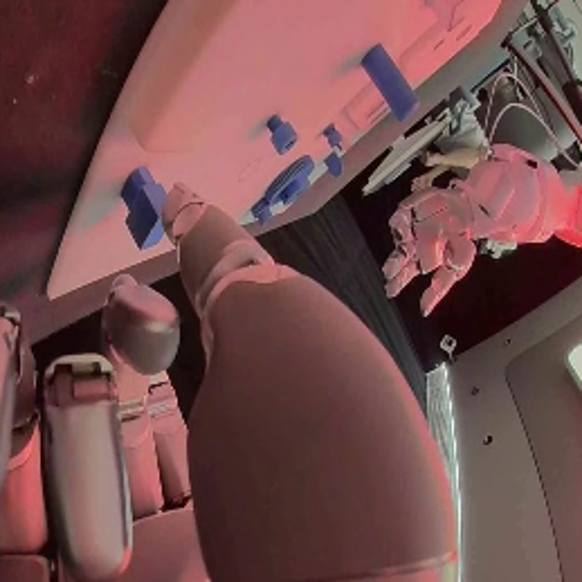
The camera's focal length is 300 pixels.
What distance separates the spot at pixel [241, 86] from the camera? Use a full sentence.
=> The spot at pixel [241, 86] lies at roughly 11.1 centimetres from the camera.
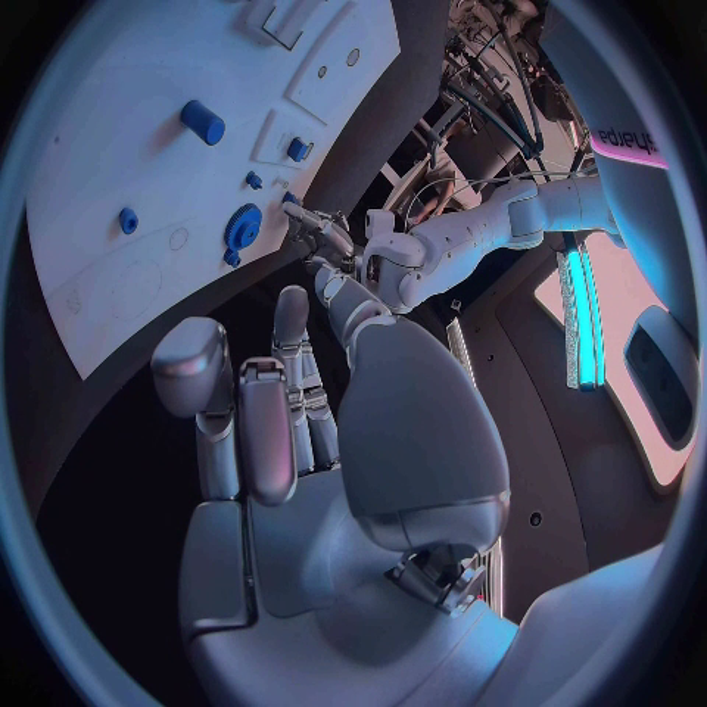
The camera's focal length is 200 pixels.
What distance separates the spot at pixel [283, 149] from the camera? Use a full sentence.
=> The spot at pixel [283, 149] lies at roughly 18.6 centimetres from the camera.
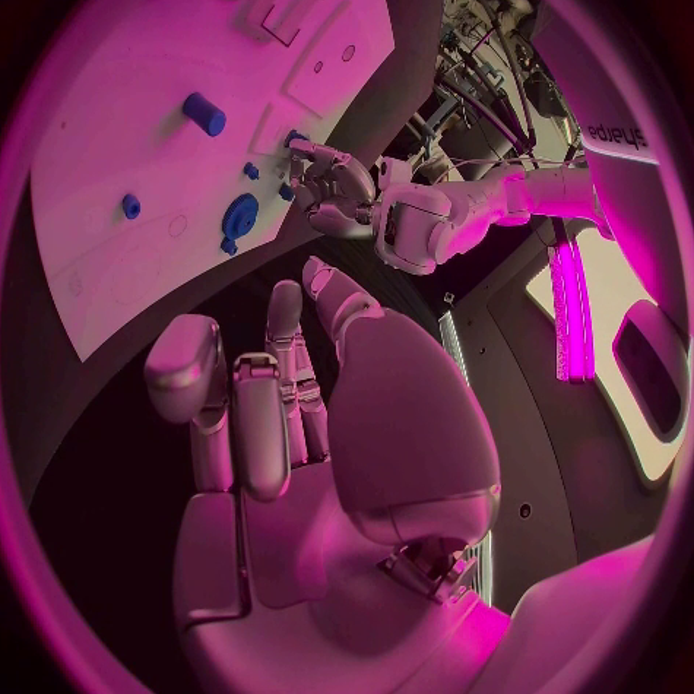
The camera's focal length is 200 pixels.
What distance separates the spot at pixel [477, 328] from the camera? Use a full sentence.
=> The spot at pixel [477, 328] lies at roughly 207.6 centimetres from the camera.
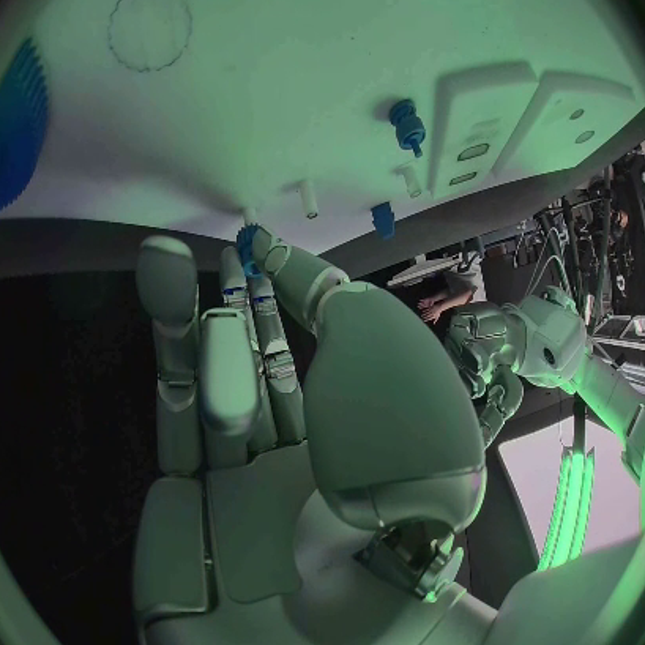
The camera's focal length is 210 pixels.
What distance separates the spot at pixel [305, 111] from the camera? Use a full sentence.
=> The spot at pixel [305, 111] lies at roughly 6.9 centimetres from the camera.
